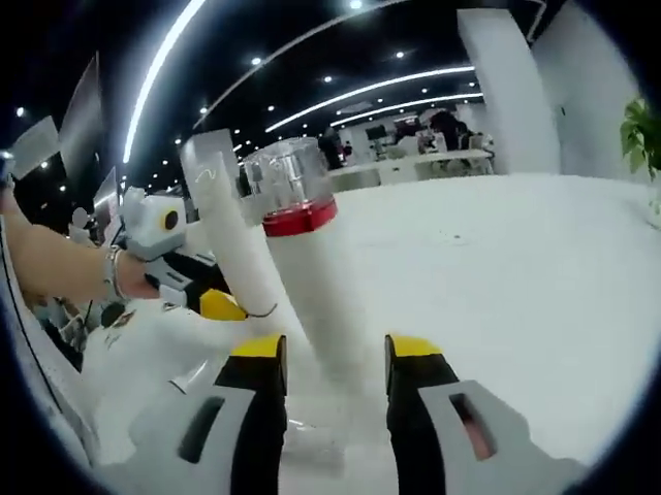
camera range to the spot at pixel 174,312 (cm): 32.2
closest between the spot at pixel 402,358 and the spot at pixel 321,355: spot at pixel 402,358
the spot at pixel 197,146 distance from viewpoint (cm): 376.1
